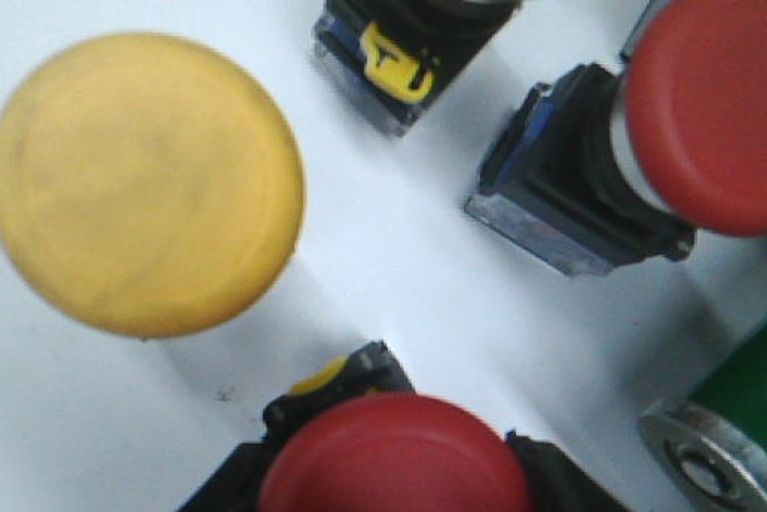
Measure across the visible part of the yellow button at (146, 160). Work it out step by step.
True size ≈ 3.7 cm
Edges: (146, 34), (146, 337)
Size in the image = 337 - 34 = 303 px
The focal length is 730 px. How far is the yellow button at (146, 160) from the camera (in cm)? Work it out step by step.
Distance = focal length × true size / size in the image = 730 × 3.7 / 303 = 8.9 cm
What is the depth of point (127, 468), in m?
0.162
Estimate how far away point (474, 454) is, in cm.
10.0
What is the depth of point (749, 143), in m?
0.107
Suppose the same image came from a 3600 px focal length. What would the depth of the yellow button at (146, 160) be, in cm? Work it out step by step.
Distance = focal length × true size / size in the image = 3600 × 3.7 / 303 = 44.0 cm
